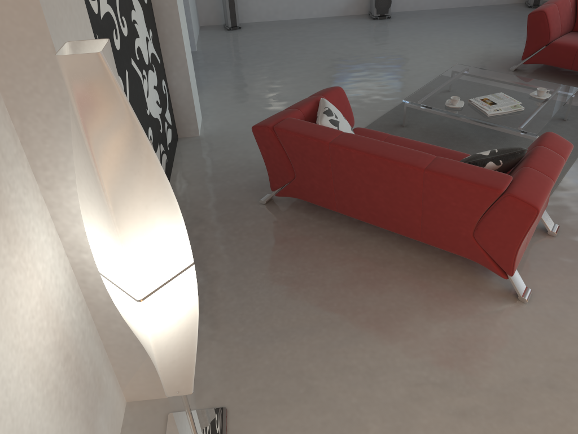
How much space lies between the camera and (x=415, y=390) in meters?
2.43

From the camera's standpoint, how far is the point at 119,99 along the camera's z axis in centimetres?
127

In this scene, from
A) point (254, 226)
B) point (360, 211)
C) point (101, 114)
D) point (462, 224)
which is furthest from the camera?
point (254, 226)

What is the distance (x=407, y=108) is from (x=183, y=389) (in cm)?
341

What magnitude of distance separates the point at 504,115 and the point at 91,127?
12.1 ft

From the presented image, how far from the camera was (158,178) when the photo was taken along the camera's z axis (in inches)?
56.3

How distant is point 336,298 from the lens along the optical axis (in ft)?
9.67

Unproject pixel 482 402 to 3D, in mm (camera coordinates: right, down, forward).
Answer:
(914, 877, 2366)

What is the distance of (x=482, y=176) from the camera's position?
2.59m

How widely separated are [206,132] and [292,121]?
5.79ft

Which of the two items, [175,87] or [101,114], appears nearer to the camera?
[101,114]

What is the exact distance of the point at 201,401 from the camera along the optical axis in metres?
2.44

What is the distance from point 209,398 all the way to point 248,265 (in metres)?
0.97

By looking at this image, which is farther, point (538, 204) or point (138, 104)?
point (138, 104)

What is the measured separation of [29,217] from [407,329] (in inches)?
77.2

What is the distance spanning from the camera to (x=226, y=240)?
3437 millimetres

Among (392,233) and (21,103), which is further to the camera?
(392,233)

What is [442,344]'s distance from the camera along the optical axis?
2.65 meters

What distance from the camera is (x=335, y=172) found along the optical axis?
122 inches

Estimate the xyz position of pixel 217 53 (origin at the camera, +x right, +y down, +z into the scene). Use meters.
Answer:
(-0.94, -2.14, 6.59)

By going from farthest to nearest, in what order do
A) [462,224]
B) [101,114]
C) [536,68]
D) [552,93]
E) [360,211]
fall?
[536,68]
[552,93]
[360,211]
[462,224]
[101,114]

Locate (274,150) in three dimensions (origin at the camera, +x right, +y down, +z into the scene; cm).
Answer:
(-9, -44, 329)

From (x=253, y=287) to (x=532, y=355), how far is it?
5.15ft
